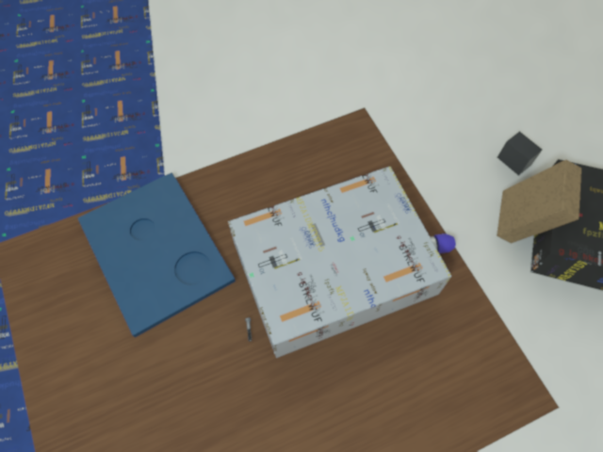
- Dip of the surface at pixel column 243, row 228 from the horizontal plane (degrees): 0
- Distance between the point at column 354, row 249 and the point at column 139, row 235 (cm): 24.9
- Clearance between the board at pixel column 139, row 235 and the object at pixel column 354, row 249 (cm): 1.3
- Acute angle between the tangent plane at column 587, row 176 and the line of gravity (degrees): 90
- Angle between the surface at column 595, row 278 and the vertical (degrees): 0
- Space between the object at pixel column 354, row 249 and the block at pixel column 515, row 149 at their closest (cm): 15.4
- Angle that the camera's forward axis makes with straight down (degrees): 27
